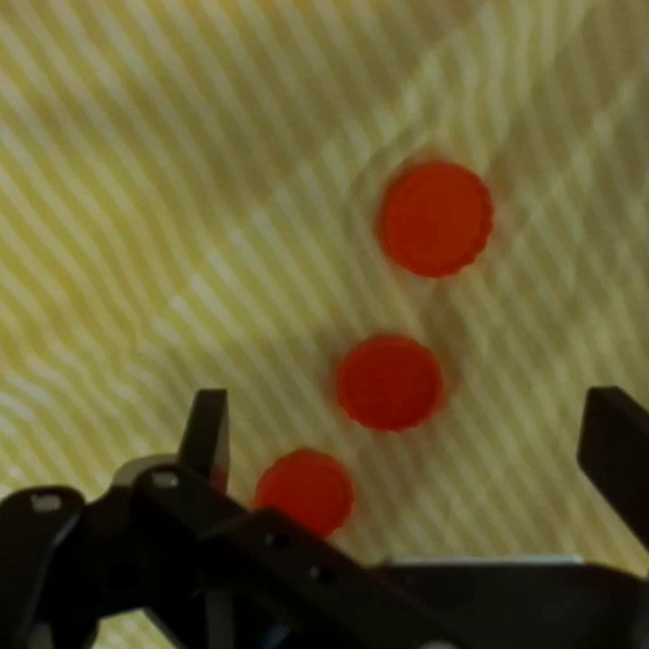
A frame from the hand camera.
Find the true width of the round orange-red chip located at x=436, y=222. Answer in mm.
Around 30 mm across.

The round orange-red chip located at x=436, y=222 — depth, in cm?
Maybe 17.9 cm.

